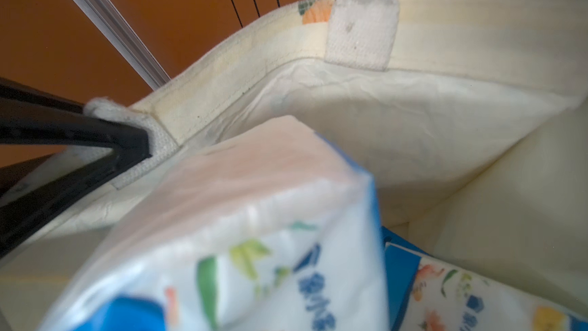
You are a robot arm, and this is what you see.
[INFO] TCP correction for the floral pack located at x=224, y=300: 1.2 cm left / 4.2 cm up
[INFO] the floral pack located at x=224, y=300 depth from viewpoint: 5.1 cm
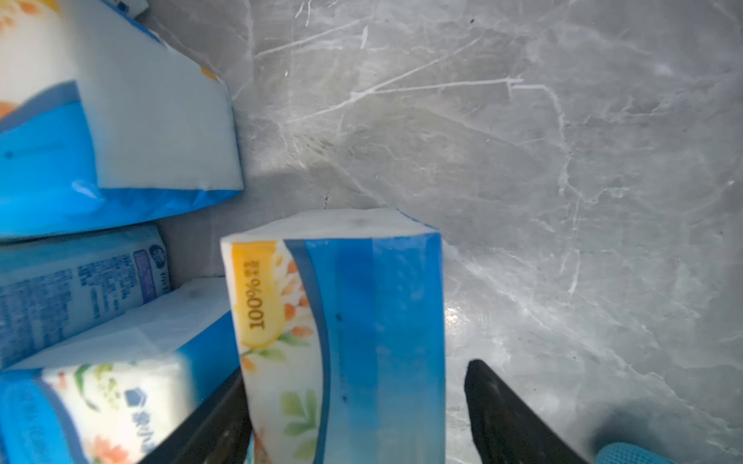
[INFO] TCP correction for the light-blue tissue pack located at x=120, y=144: 7.4 cm left / 7.4 cm up
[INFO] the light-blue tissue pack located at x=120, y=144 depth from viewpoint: 7.8 cm
